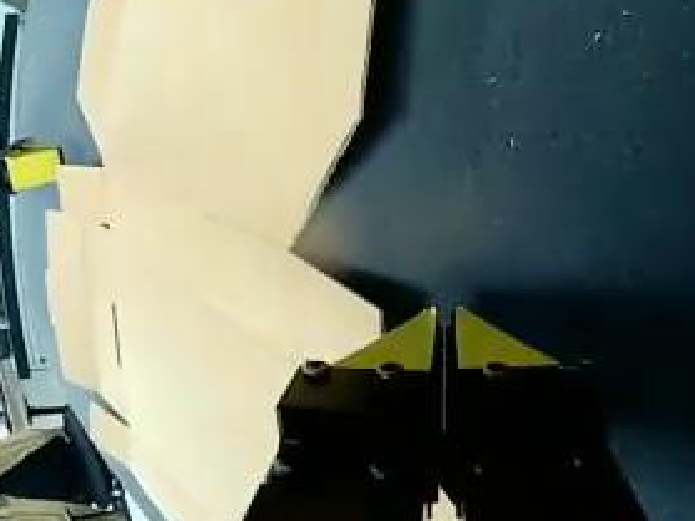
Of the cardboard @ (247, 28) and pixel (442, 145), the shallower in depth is pixel (442, 145).
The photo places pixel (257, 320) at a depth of 18.6 cm.
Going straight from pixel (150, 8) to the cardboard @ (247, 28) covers 10.5 cm.
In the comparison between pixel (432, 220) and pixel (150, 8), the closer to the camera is pixel (432, 220).
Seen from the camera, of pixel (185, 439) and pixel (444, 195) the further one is pixel (185, 439).
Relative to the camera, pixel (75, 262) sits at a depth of 35.2 cm.
